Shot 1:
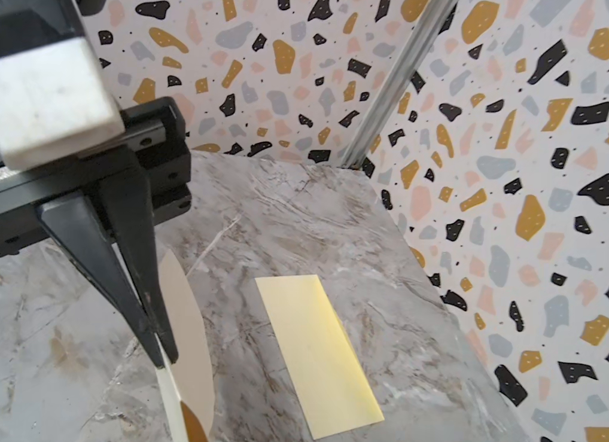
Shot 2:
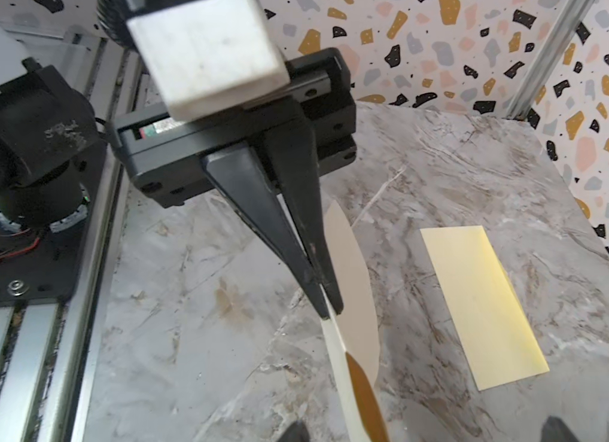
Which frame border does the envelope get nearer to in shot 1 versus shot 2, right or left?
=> left
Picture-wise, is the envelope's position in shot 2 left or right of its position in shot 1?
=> right
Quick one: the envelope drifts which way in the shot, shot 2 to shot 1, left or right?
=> left
